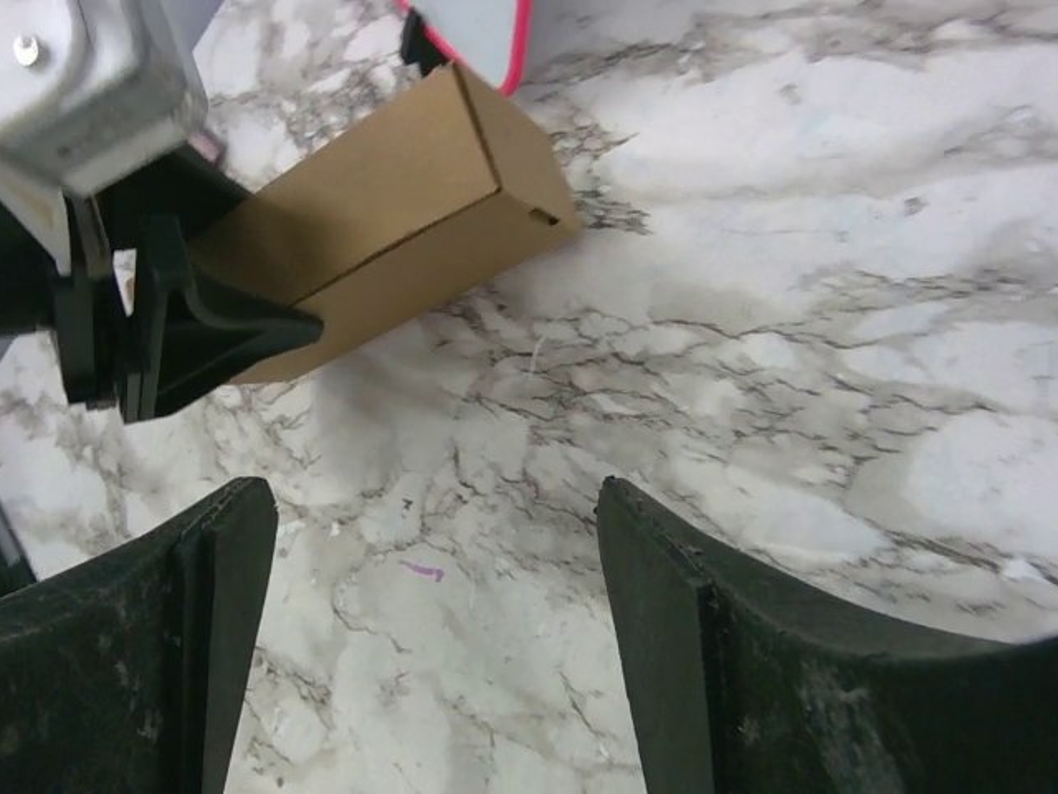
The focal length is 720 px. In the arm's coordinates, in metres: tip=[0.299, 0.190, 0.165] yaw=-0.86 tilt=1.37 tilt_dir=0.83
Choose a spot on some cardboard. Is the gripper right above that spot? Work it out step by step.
Cardboard: pixel (427, 202)
Where the gripper would land: (665, 609)
Error right in the picture: about -0.031 m
Error up in the picture: about 0.123 m
Picture right, in the arm's axes = (cos(yaw), sin(yaw)) = (cos(-0.86), sin(-0.86)) = (0.652, -0.758)
Picture up, in the arm's axes = (-sin(yaw), cos(yaw)) = (0.758, 0.652)
Move = error right * picture right + error up * picture up = -0.031 * (0.652, -0.758) + 0.123 * (0.758, 0.652) = (0.073, 0.104) m
Goal = tip + move = (0.299, 0.190) + (0.073, 0.104) = (0.372, 0.294) m
Distance to move = sqrt(0.073^2 + 0.104^2) = 0.127 m
Lined up (within 0.02 m)? 0.127 >= 0.02, so no
